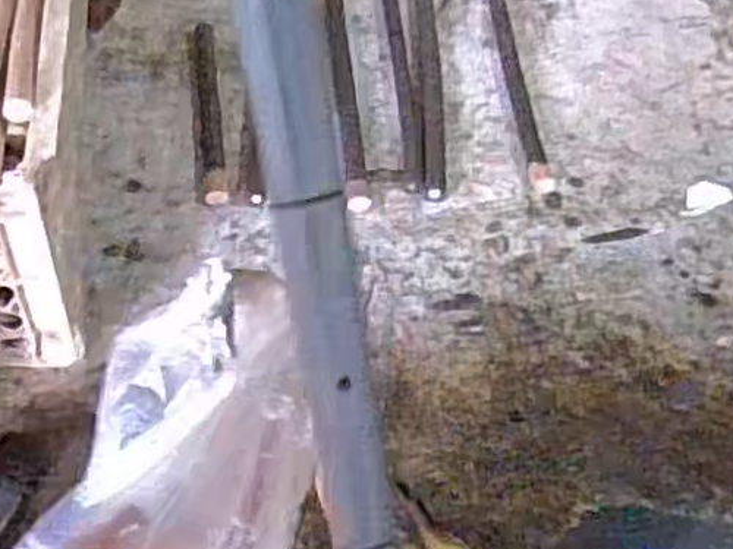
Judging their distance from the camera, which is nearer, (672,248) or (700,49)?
(672,248)

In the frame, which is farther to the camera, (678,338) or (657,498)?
(678,338)

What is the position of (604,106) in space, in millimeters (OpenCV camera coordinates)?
(175, -124, 715)

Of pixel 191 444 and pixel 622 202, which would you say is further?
pixel 622 202

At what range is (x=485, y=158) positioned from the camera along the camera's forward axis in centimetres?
67.6

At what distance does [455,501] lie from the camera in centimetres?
50.5

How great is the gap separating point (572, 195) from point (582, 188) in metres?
0.010

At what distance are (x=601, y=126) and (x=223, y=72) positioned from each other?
281mm

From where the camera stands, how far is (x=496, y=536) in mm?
491

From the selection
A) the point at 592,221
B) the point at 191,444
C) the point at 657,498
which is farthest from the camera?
the point at 592,221

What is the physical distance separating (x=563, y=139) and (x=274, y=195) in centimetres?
21.2

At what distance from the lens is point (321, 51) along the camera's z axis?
742 millimetres

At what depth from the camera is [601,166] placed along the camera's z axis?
674mm

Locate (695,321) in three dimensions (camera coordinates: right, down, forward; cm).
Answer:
(20.0, 2.9, 58.9)

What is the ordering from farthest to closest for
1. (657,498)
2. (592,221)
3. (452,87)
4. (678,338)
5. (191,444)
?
(452,87), (592,221), (678,338), (657,498), (191,444)

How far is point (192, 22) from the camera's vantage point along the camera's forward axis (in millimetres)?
759

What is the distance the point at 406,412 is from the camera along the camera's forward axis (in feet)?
1.785

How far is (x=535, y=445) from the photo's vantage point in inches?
20.90

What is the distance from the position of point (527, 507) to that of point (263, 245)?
0.773 feet

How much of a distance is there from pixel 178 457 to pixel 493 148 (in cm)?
43.3

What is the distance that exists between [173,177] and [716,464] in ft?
1.256

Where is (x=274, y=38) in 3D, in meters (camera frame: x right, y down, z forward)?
(-0.071, -0.182, 0.749)

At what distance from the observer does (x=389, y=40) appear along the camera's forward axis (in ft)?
2.481
